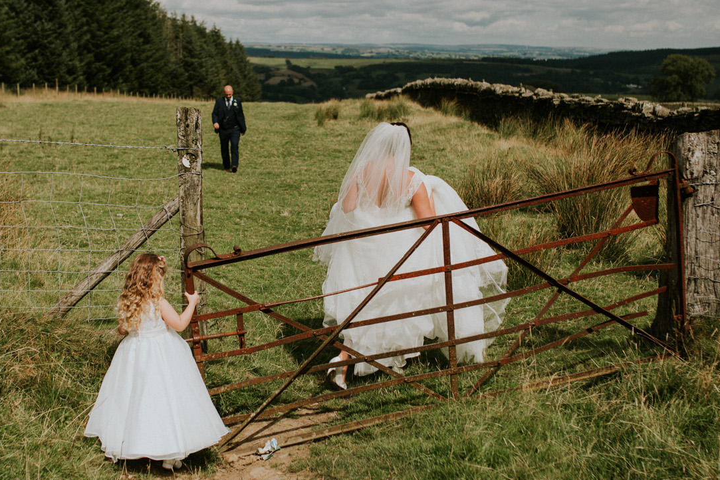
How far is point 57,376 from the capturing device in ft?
12.2

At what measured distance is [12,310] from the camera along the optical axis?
4.08 m

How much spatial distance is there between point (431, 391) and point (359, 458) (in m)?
0.65

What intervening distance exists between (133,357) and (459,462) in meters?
1.89

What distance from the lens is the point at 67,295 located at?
4.39 metres

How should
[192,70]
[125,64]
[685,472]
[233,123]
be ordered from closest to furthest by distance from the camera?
[685,472] → [233,123] → [125,64] → [192,70]

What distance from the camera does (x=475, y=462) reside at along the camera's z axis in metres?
3.23

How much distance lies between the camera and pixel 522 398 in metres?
3.70

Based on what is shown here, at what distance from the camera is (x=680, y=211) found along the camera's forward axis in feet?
13.3

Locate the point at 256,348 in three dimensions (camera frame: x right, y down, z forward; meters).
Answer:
(-0.64, 0.66, 3.67)

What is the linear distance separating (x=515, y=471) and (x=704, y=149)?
2.42 m

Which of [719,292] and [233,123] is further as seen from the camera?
[233,123]

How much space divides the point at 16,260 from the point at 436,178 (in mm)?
4197

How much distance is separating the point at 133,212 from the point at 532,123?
10725 mm

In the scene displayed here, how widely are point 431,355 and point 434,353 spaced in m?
0.04

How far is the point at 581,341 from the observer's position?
16.3 feet

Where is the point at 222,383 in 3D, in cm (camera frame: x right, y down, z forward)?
(-102, 106, 443)

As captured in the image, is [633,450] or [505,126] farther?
[505,126]

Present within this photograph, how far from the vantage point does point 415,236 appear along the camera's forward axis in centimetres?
462

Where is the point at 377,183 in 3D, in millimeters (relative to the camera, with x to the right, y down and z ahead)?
(131, -430, 4571)

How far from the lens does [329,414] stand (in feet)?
13.8

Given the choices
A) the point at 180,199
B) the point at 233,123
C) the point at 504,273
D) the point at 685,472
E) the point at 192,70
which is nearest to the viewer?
the point at 685,472

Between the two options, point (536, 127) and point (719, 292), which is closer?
point (719, 292)
